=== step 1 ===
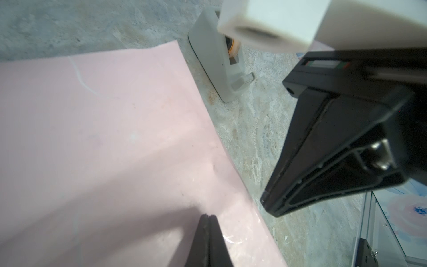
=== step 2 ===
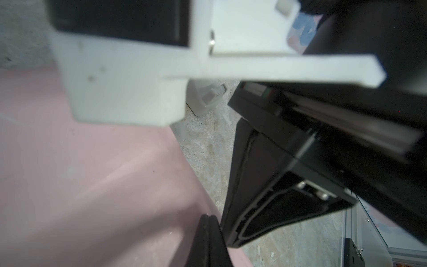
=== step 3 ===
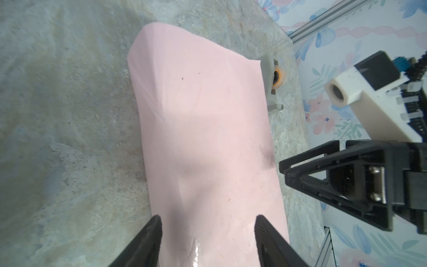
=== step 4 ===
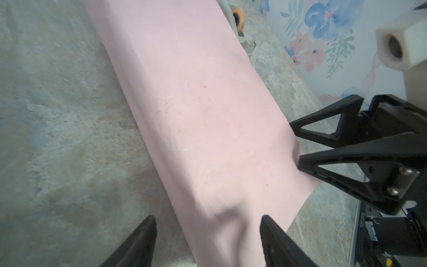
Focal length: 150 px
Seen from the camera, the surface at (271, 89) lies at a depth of 37.9 centimeters.
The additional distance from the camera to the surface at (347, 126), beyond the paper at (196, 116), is 7.1 centimeters.
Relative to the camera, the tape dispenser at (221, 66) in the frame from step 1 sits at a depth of 21.4 centimeters.
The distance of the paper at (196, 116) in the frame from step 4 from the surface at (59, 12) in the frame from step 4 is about 21.5 centimeters.
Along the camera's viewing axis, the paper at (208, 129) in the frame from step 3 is 14.0 centimeters out.
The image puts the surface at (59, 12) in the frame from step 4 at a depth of 17.5 centimeters.
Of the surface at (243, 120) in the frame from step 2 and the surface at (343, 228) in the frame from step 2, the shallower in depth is the surface at (243, 120) in the frame from step 2.
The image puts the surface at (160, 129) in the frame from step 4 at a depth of 10.3 centimeters.
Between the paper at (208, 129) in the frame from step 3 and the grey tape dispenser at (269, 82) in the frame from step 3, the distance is 23.0 centimeters.
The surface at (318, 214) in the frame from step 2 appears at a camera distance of 8.8 centimeters.
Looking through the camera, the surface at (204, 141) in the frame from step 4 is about 11.0 centimeters away.
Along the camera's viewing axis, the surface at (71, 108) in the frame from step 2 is 4.0 centimeters out.
